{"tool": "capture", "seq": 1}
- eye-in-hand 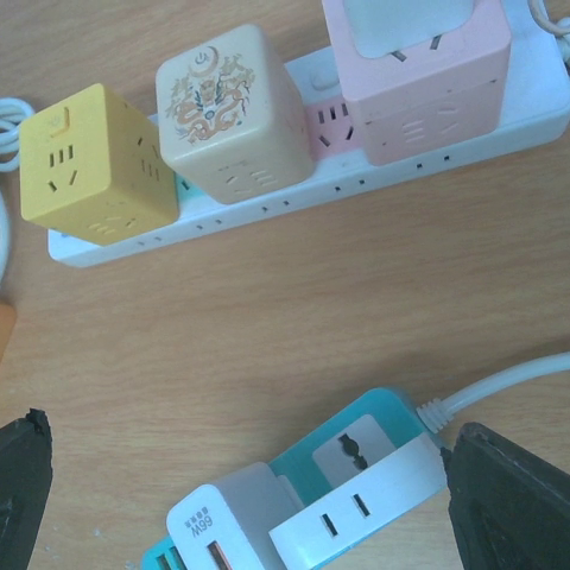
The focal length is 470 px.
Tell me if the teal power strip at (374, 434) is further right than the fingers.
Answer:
yes
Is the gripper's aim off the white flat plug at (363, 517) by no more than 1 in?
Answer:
no
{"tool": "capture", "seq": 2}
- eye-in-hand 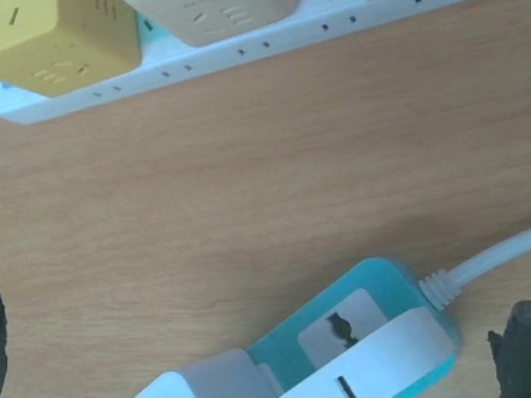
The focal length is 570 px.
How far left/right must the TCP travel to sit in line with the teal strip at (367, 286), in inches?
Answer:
1.7 in to the right
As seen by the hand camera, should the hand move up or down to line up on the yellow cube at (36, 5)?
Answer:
up
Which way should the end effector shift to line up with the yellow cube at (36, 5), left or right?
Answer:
left
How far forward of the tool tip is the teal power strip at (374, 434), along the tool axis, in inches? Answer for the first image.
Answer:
about 3.3 in
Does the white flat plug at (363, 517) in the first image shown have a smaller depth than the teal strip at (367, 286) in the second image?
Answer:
yes
